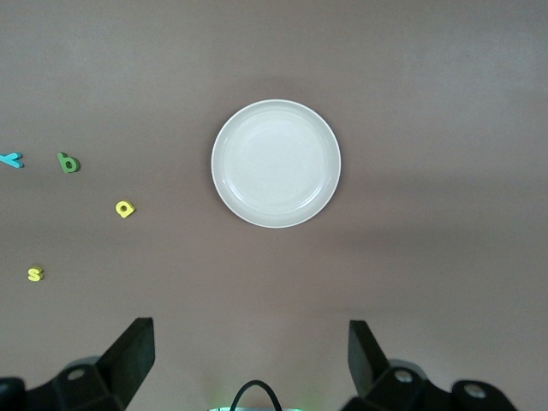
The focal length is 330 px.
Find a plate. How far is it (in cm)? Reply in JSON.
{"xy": [276, 153], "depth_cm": 52.1}
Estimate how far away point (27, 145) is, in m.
0.521
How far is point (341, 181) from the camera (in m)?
0.539
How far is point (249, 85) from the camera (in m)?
0.497
